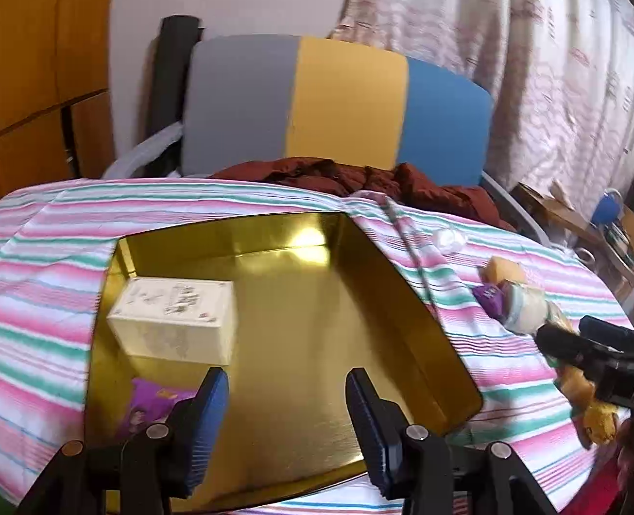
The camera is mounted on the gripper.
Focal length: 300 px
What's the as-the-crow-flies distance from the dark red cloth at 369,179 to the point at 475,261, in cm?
roughly 51.7 centimetres

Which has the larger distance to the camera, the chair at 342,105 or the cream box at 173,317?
The farther one is the chair.

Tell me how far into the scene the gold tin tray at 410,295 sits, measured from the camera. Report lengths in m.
The gold tin tray at 410,295 sits about 0.265 metres away.

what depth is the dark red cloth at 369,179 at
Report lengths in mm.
It's roughly 899 millimetres from the lens.

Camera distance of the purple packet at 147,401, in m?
0.158 metres.

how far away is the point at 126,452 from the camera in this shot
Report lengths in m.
Looks like 0.053 metres.

